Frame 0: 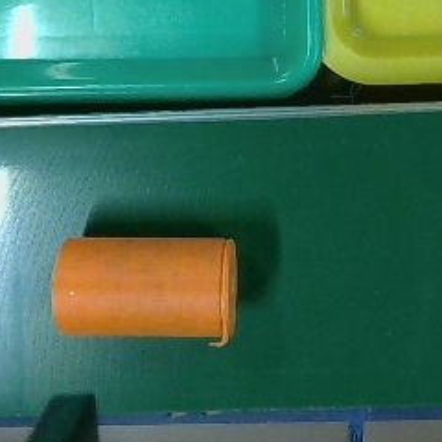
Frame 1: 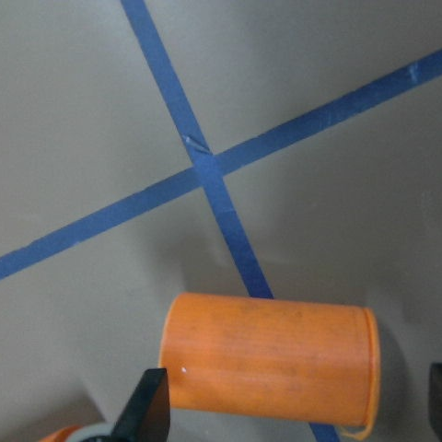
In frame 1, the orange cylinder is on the right.
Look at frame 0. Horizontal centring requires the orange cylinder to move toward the right.
